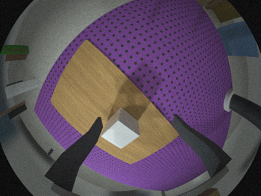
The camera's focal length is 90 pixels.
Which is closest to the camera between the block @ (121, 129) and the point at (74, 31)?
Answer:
block @ (121, 129)
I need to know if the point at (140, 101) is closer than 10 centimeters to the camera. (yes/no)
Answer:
No
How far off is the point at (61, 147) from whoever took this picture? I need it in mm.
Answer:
1529
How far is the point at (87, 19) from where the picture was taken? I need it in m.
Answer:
0.754
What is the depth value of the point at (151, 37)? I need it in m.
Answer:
0.136
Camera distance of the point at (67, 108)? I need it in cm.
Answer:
17.8
